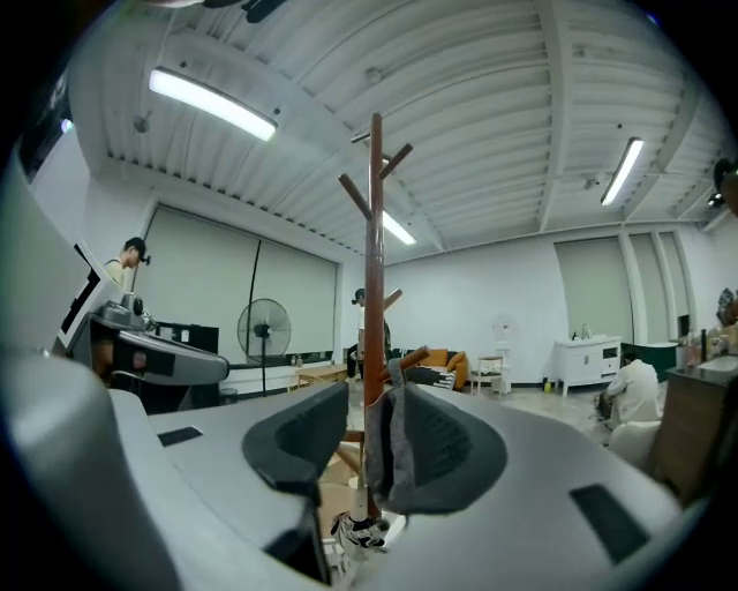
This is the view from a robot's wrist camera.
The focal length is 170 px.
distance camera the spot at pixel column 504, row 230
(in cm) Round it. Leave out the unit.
322
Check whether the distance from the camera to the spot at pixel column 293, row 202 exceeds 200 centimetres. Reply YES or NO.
YES.
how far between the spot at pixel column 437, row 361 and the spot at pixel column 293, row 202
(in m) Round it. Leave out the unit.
4.50
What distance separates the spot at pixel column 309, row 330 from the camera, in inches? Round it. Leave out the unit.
157
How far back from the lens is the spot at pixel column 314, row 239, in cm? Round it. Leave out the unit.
391
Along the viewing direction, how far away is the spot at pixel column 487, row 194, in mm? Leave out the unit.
2375
